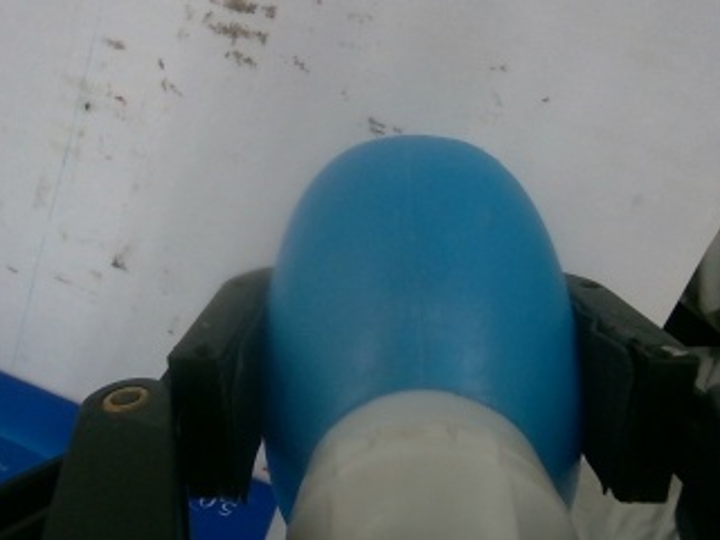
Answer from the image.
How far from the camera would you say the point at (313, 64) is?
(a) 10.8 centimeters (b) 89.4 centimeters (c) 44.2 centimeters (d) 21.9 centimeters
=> d
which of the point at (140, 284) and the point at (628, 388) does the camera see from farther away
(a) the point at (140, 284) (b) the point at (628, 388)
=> a
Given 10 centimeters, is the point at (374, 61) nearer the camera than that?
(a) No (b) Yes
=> a
